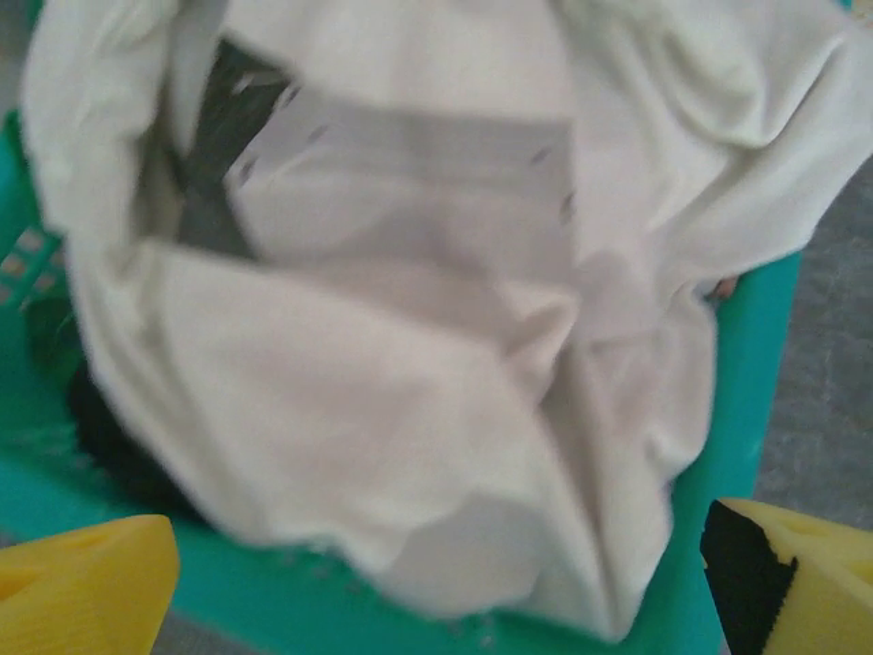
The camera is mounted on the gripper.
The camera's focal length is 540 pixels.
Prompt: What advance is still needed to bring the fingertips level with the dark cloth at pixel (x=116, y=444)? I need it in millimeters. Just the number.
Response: 61

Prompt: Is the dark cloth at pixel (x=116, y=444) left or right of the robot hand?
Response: left

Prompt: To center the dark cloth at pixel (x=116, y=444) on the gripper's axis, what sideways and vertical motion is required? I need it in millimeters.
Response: left by 98 and down by 31

